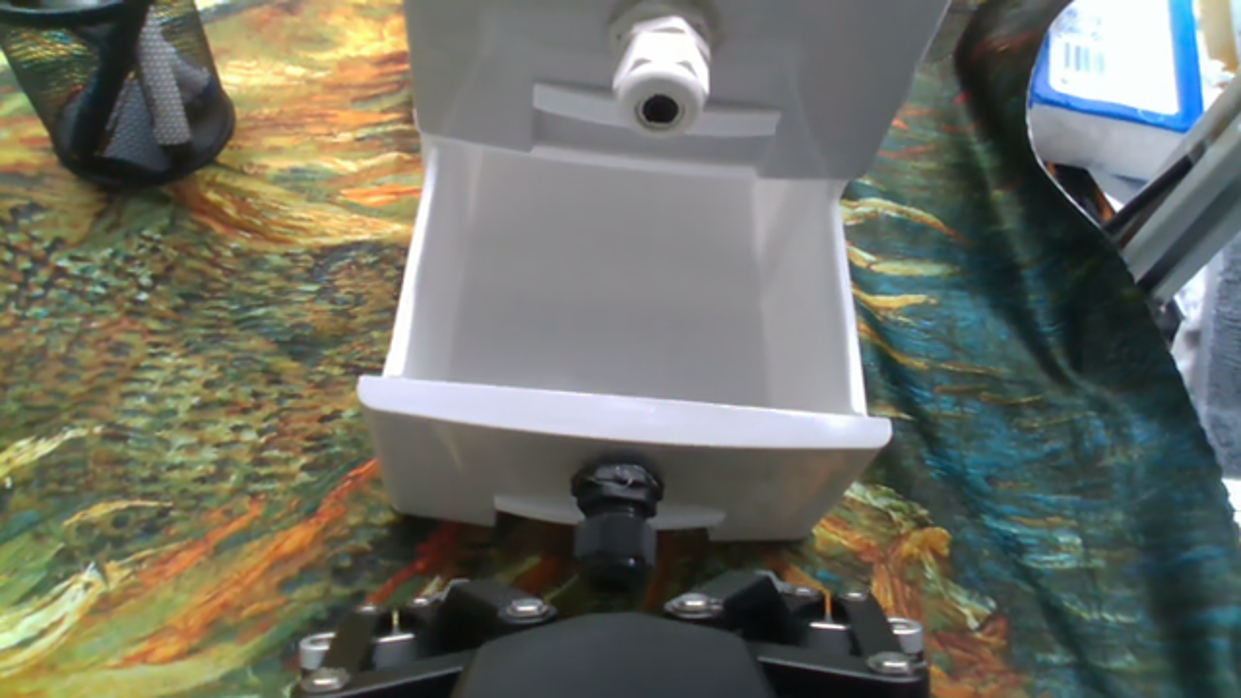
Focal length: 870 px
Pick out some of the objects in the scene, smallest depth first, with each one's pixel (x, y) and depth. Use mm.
1. black mesh pen holder: [125, 92]; 389 mm
2. blue and white box: [1115, 88]; 464 mm

